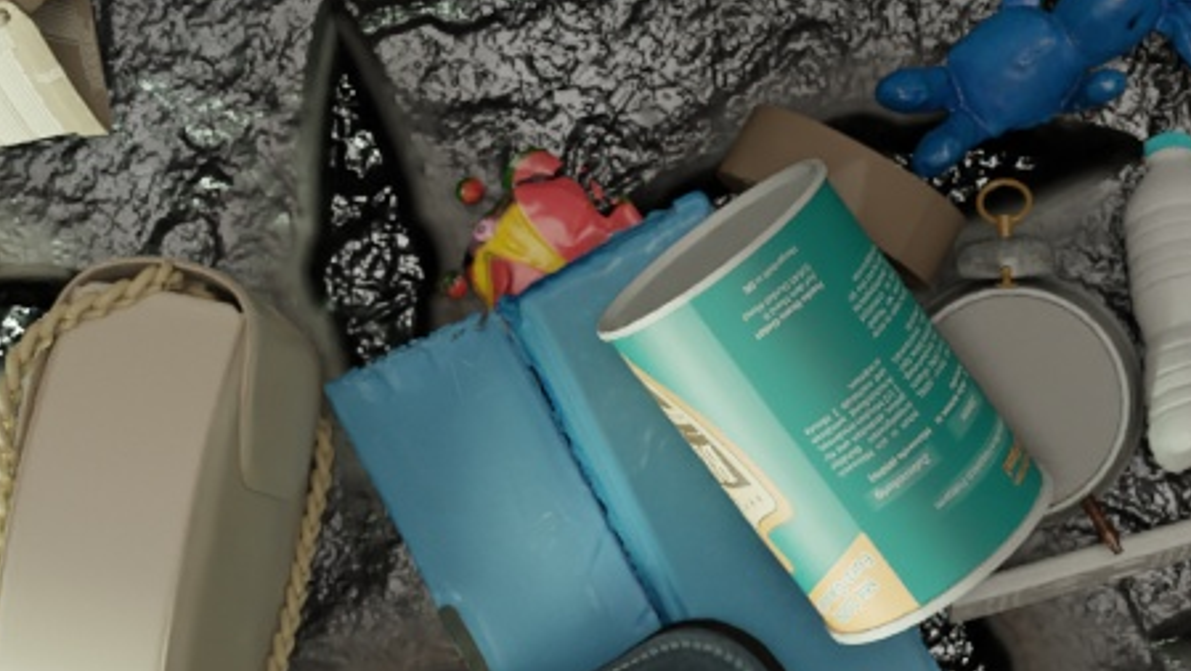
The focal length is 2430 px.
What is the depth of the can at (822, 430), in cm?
87.8
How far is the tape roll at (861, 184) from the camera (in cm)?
94.0
